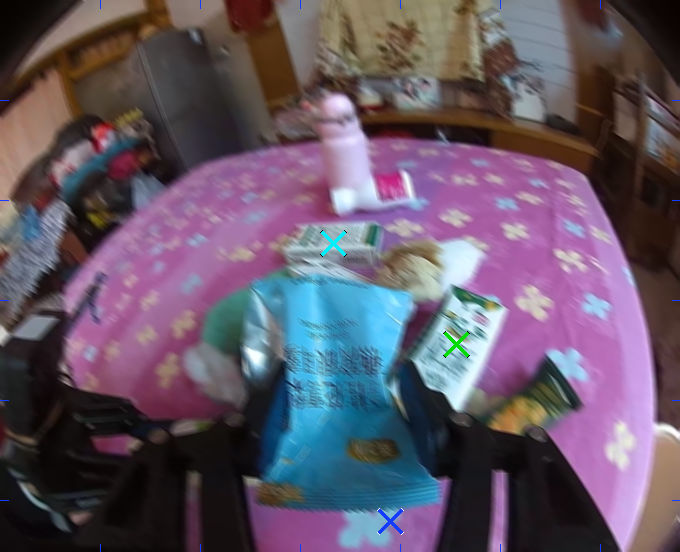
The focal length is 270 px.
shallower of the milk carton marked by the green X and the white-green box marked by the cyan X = The milk carton.
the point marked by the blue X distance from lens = 10.9 cm.
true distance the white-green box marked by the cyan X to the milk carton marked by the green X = 17.0 cm.
